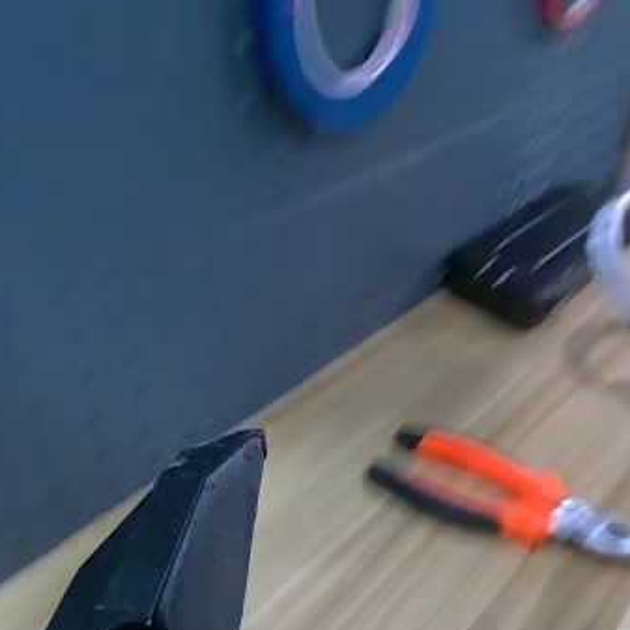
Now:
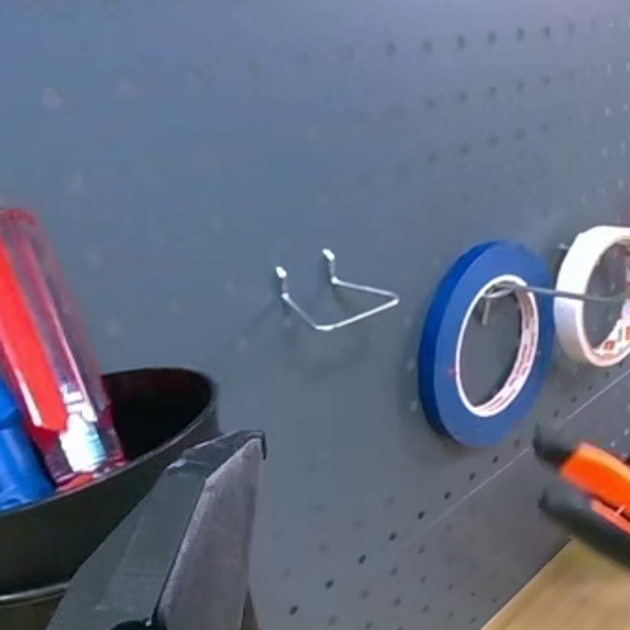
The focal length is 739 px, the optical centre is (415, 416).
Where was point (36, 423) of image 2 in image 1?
out of view
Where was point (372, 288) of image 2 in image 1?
out of view
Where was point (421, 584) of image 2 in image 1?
[248, 296]
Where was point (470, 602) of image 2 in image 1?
[308, 336]
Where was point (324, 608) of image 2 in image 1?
[114, 292]
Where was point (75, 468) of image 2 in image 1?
out of view
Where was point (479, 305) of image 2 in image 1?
out of view
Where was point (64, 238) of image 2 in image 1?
out of view
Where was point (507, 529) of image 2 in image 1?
[359, 259]
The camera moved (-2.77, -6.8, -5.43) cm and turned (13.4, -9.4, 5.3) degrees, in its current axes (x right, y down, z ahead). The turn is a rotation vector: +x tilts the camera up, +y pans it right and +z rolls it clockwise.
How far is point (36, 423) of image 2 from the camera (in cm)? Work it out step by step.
In image 1: out of view, so can't triangulate
Depth by eye ≈ 19.8 cm
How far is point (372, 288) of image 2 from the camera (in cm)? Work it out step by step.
In image 1: out of view, so can't triangulate
Depth by eye ≈ 34.5 cm
